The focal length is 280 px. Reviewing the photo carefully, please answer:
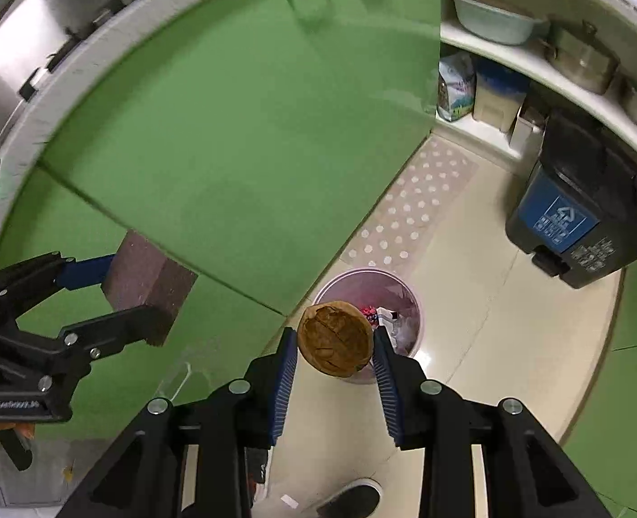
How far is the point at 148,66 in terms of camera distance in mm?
170

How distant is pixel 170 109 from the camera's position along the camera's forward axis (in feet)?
0.72

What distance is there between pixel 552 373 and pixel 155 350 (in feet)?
3.19

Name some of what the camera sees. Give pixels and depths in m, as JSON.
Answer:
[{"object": "sponge", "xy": [150, 275], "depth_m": 0.124}, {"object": "brown walnut", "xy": [335, 339], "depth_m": 0.120}, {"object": "small pink waste bin", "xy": [369, 282], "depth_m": 0.547}]

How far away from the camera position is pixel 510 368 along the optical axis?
58.9 cm

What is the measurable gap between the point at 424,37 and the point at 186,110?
607 millimetres

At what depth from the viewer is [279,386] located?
0.08 m

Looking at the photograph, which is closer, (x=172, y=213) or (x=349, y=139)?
(x=172, y=213)

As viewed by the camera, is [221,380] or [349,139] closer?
[349,139]

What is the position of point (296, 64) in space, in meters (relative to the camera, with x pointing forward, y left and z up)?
(0.305, 0.033, 0.261)

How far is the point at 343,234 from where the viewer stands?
0.74m

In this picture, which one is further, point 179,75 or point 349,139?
point 349,139

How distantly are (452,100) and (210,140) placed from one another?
82.2cm

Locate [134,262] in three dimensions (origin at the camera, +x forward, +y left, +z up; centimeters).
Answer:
(13.5, 10.7, -0.1)

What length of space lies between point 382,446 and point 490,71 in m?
1.16

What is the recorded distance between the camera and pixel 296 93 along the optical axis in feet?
1.12

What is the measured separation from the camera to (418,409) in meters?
0.07

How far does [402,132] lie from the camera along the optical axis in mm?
698
